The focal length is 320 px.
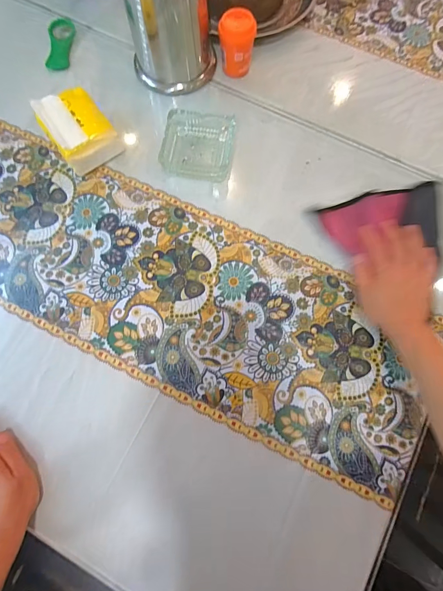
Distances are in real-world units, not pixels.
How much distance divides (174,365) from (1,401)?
0.230m

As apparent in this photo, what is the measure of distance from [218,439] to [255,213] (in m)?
0.331

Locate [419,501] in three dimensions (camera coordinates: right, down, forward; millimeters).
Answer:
(422, 438, 683)

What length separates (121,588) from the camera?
1.184ft

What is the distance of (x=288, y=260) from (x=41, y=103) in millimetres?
428

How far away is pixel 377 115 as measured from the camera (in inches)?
21.61

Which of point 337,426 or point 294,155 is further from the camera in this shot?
point 294,155

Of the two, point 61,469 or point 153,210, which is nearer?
point 61,469

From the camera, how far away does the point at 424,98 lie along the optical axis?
559mm

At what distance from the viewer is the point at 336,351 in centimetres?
43.8

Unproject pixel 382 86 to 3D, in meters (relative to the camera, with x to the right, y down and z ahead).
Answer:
(0.280, -0.363, 0.558)

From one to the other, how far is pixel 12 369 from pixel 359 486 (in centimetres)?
47.4

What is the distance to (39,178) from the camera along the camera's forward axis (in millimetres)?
509

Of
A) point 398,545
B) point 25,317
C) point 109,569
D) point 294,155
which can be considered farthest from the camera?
point 398,545

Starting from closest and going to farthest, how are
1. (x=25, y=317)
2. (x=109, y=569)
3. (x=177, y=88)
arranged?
1. (x=109, y=569)
2. (x=25, y=317)
3. (x=177, y=88)

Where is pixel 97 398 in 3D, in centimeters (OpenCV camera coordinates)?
(-16.3, 13.5, 42.2)

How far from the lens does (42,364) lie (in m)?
0.434

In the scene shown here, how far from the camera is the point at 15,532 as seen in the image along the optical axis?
34.5 cm

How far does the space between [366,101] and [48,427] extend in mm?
704

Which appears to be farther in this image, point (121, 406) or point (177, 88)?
point (177, 88)

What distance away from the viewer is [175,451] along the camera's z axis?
41.3 centimetres

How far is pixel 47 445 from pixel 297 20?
2.683 feet

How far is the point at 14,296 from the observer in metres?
0.457
